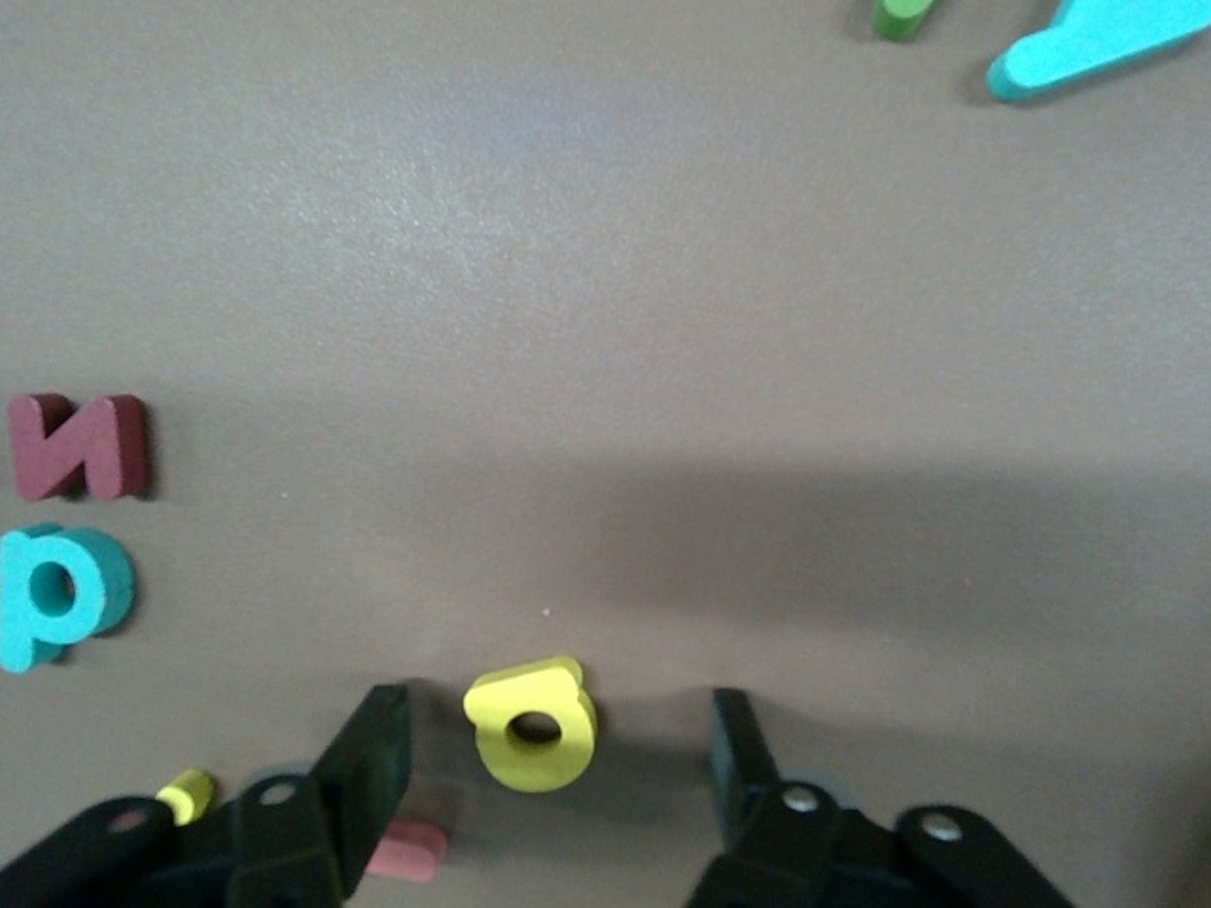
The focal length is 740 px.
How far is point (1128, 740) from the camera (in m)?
0.14
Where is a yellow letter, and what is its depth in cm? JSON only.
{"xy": [536, 725], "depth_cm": 15.5}
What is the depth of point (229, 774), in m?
0.16
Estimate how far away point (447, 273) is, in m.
0.15
